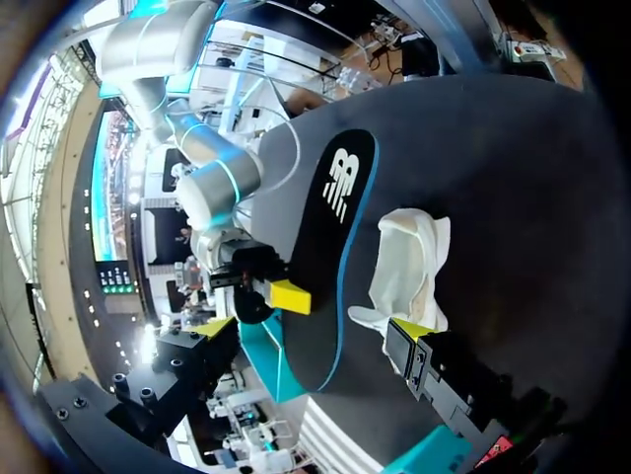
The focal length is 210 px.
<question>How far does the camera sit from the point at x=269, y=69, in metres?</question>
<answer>About 1.458 m.</answer>
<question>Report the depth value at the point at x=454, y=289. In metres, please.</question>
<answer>The camera is 0.274 m from the point at x=454, y=289.</answer>
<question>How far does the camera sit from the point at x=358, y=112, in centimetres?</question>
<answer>42.4 cm.</answer>
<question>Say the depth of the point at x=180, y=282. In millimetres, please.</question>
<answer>Maybe 5190 mm.</answer>
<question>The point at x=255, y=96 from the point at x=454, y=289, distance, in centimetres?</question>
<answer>420.5 cm</answer>
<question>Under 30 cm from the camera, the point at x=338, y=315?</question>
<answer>yep</answer>
